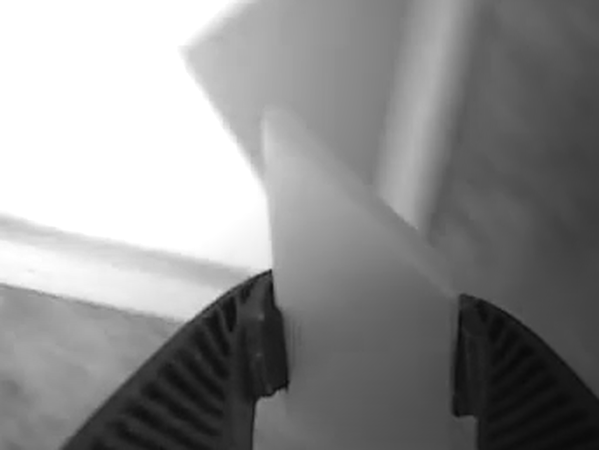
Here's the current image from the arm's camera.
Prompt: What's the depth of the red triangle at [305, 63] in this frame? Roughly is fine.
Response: Estimated at 7 in.

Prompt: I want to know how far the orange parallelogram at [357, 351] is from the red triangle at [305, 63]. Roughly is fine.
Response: Looks like 3 in.

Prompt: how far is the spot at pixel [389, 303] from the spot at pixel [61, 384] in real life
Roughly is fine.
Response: Approximately 5 in.

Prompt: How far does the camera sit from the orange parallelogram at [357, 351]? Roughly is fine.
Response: Looks like 5 in.

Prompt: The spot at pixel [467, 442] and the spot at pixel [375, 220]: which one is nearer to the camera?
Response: That's the spot at pixel [375, 220].

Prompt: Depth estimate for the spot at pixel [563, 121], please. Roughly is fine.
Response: The depth is 7 in.

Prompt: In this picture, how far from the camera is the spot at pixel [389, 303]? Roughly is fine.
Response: 5 in.

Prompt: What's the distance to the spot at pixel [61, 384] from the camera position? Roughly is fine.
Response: Somewhere near 8 in.

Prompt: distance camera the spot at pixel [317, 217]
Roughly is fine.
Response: I'd say 4 in.

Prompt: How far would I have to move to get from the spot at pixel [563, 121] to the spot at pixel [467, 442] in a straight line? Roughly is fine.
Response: Just about 3 in.

